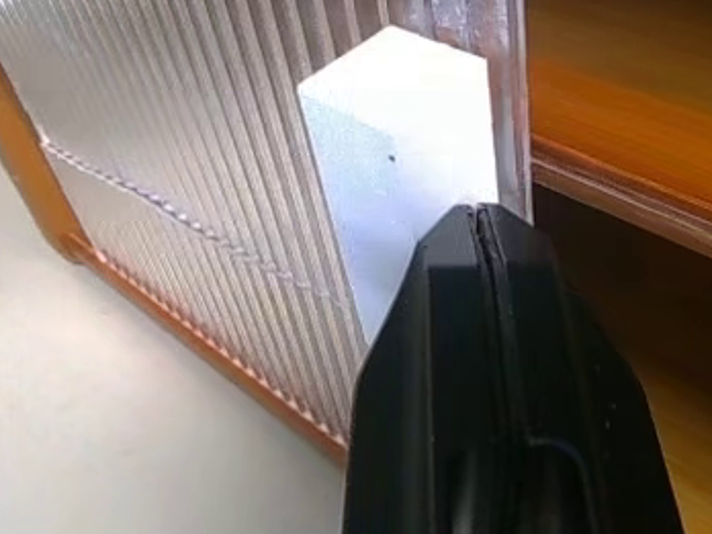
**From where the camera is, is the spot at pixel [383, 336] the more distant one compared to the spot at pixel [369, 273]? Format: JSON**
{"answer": false}

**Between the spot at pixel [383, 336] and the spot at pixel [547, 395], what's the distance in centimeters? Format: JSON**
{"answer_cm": 1.9}

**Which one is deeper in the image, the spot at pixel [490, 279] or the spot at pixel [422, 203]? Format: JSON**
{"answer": "spot at pixel [422, 203]"}

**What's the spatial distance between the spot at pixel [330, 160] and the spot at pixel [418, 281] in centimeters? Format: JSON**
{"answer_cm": 3.4}

